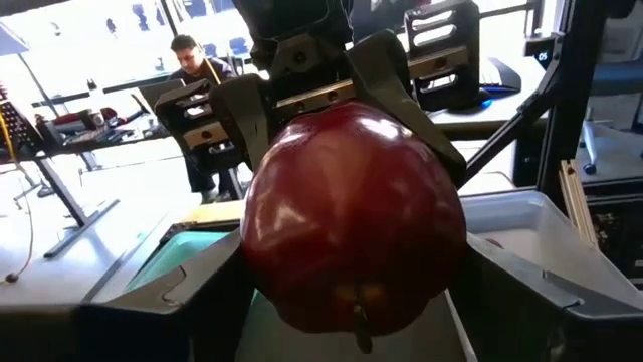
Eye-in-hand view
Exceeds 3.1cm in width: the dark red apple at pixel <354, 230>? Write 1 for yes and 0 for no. 1
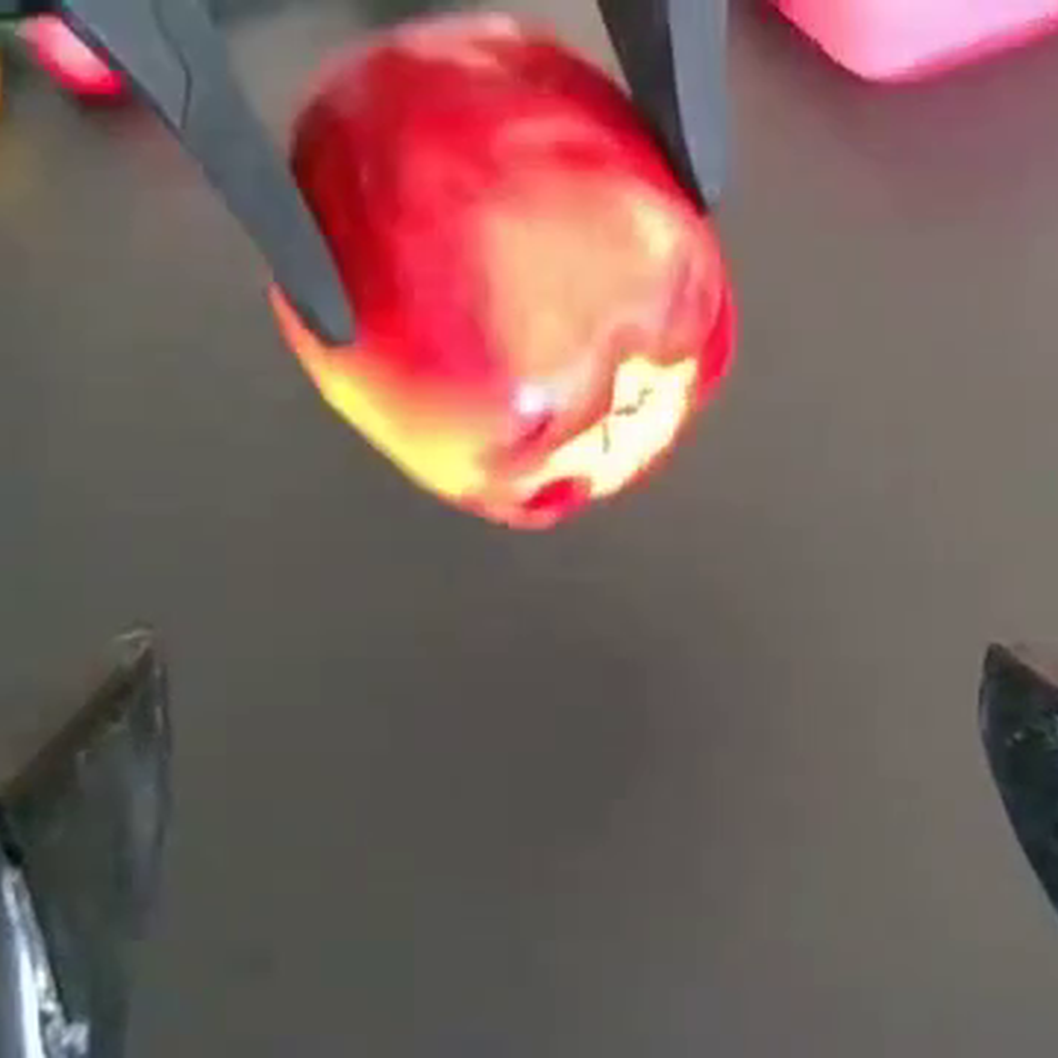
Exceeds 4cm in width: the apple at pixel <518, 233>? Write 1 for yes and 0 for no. 1
